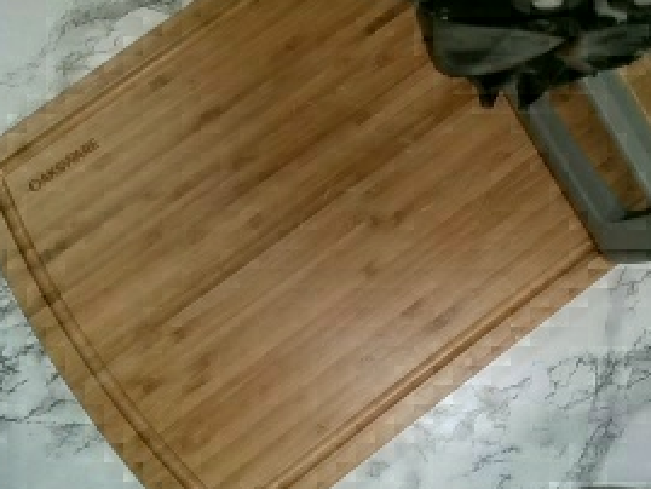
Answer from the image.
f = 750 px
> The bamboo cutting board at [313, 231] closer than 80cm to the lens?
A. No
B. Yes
B
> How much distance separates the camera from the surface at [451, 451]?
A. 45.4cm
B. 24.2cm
A
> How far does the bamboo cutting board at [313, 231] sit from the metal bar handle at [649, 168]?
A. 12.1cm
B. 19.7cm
B
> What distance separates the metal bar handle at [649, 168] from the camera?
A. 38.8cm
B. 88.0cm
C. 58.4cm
A
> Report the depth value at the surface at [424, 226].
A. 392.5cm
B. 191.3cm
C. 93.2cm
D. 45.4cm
D
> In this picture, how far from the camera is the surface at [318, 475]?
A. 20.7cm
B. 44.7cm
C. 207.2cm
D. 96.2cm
B
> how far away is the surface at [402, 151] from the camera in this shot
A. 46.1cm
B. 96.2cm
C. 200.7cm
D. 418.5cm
A
